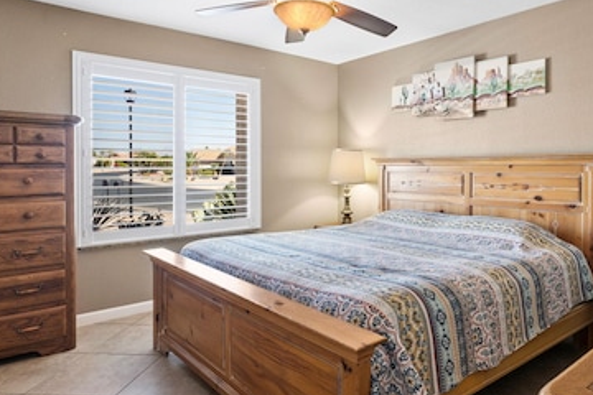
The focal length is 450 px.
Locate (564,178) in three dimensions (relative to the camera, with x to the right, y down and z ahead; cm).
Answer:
(188, -13, 289)

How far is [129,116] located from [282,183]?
5.30 feet

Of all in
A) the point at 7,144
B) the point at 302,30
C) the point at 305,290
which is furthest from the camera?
the point at 7,144

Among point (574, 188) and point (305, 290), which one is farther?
point (574, 188)

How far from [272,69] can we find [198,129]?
102 cm

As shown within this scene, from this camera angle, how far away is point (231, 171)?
4.47m

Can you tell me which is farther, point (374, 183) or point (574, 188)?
point (374, 183)

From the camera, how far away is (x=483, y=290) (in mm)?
2051

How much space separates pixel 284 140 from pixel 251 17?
1461 millimetres

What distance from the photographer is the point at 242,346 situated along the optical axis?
7.37 feet

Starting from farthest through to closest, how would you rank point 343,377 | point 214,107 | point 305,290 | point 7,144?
point 214,107, point 7,144, point 305,290, point 343,377

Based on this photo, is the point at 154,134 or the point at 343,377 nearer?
the point at 343,377

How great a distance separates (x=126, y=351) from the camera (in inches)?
129

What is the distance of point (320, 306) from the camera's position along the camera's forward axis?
1927 mm

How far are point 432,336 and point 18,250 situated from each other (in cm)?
265

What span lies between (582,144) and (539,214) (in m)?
0.59

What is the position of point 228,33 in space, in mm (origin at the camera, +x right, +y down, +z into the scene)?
(-593, -1502, 4080)

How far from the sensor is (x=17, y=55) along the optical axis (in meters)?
3.49

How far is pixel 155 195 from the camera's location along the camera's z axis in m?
4.05

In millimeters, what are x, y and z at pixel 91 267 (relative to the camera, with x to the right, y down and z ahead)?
(-1580, 533, 3850)

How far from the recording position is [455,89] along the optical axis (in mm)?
3706

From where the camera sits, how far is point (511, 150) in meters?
3.36

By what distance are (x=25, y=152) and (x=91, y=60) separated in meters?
1.01
